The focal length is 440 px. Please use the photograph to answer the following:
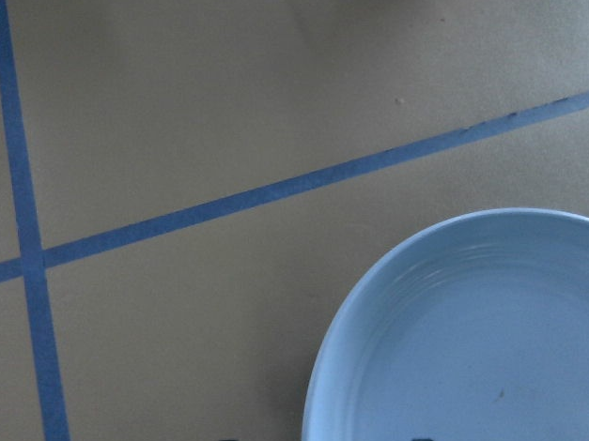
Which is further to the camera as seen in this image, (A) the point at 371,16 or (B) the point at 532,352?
(A) the point at 371,16

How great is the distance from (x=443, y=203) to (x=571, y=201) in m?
0.069

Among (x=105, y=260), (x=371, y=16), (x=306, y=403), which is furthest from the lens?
(x=371, y=16)

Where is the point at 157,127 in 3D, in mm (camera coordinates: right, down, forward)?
(-75, -51, 239)

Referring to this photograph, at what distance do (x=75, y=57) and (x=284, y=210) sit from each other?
0.508 ft

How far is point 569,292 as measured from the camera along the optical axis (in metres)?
0.205

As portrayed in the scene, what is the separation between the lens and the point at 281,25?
268 mm

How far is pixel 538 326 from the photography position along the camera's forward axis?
0.666 ft

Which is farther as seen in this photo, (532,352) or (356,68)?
(356,68)

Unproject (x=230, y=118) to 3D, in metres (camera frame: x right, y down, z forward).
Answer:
(-0.035, -0.056, 0.242)

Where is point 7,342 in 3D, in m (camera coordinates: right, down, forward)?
(-0.128, 0.055, 0.195)

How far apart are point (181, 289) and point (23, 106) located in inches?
5.51

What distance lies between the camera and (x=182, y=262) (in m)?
0.211

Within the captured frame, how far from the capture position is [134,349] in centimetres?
19.6

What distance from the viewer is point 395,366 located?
0.193 meters

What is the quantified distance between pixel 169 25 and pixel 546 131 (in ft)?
0.750

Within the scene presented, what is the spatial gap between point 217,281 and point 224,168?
6.1 centimetres

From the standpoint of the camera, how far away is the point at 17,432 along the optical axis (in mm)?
181

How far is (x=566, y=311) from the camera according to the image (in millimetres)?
204

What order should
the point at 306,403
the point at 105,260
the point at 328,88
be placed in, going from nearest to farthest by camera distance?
the point at 306,403 < the point at 105,260 < the point at 328,88

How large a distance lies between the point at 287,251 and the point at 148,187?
0.079 metres

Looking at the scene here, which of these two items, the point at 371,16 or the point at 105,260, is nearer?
the point at 105,260

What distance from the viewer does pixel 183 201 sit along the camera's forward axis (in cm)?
22.3
